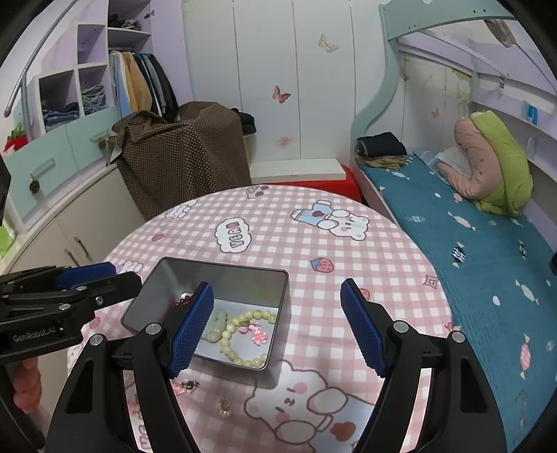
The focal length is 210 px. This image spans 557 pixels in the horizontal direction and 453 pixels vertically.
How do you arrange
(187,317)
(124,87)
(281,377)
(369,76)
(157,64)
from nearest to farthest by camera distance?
1. (187,317)
2. (281,377)
3. (124,87)
4. (157,64)
5. (369,76)

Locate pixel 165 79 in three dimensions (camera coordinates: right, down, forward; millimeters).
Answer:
(-720, -1017, 1034)

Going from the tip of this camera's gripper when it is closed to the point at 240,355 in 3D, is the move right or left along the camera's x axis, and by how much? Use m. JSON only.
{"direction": "left", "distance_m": 0.035}

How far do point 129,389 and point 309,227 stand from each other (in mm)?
347

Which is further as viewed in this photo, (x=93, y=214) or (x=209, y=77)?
(x=209, y=77)

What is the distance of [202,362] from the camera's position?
0.14 meters

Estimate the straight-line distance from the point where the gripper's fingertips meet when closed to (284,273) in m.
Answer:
0.06

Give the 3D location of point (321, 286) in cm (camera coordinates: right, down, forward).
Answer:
(5.9, 6.6, 25.4)

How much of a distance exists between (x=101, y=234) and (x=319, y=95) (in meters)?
1.52

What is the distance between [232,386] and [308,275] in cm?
16.4

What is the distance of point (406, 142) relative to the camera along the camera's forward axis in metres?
1.35

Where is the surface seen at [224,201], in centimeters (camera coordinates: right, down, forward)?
(-10.7, -6.4, 45.1)

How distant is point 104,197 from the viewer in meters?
0.73

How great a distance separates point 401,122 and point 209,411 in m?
1.81

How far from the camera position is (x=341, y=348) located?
0.19 meters

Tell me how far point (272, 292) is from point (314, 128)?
146.0 cm

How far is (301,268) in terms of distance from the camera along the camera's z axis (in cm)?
28.3

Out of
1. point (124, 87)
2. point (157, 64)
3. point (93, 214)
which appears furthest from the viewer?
point (157, 64)

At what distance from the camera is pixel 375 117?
1269 millimetres

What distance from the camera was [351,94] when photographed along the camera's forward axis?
3.979 ft

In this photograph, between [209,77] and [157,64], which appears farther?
[209,77]

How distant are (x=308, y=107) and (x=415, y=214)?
100.9 cm

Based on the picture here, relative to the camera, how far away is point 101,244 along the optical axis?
0.71 metres

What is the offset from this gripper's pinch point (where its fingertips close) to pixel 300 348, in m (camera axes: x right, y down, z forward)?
(0.026, 0.081, 0.064)

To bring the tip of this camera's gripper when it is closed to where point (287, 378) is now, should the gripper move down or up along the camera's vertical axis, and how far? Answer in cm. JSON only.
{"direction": "down", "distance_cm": 10.1}

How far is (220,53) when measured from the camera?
1.07m

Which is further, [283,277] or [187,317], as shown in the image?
[283,277]
